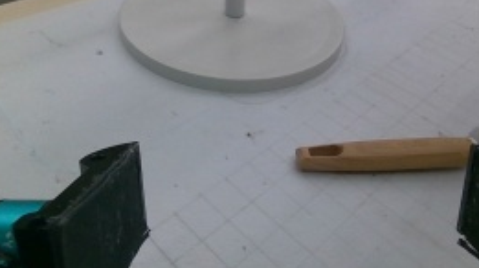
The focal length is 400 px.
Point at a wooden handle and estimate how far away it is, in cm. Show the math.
Location: (401, 155)
Endpoints: (383, 140), (384, 169)
Span in the image = √((384 − 383)² + (169 − 140)²) = 29 px
Real span ≈ 1.9 cm
Depth = focal length × real span ÷ span in the image = 400 × 1.9 ÷ 29 = 26.2 cm
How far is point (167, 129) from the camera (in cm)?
27.6
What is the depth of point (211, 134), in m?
0.276
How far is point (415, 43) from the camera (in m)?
0.391
